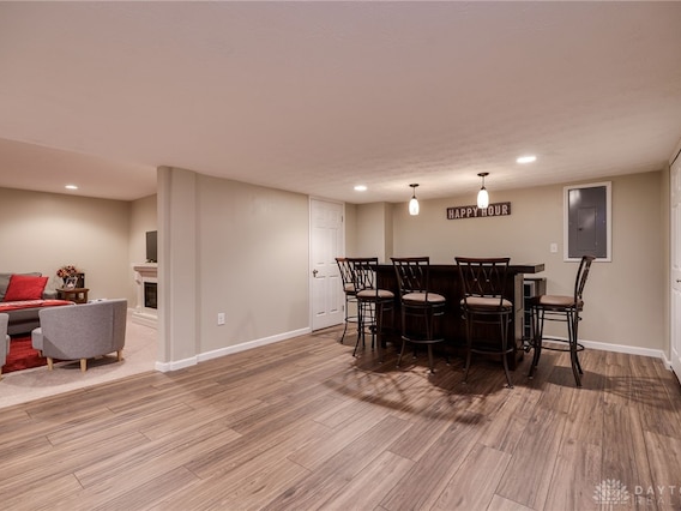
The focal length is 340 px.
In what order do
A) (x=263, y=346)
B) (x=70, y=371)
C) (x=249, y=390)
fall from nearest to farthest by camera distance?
(x=249, y=390), (x=70, y=371), (x=263, y=346)

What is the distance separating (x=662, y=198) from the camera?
3.78 metres

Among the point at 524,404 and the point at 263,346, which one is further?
the point at 263,346

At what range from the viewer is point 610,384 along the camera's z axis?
3089 mm

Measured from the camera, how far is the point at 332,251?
19.3 ft

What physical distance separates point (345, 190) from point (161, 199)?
96.2 inches

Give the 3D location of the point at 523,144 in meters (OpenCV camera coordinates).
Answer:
(1.59, -0.97, 2.95)

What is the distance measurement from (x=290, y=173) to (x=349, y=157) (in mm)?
892

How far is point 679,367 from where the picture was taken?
306cm

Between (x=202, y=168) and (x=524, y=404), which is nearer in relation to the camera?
(x=524, y=404)

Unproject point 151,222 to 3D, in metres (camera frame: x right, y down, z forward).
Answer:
(-3.56, -0.62, 6.44)

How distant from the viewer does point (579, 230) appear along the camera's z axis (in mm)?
4376

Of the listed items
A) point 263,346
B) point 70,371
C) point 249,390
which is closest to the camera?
point 249,390

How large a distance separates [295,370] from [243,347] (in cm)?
111

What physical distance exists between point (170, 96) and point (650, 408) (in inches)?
159

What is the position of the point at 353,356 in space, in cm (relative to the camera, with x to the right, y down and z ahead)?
(15, 120, 404)

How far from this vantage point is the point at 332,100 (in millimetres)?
2106

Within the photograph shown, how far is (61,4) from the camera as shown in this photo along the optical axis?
1299mm

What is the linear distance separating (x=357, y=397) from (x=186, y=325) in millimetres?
2090

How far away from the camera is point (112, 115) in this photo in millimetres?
2330

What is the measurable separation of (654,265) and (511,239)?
156 cm

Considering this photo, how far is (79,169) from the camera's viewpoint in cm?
450
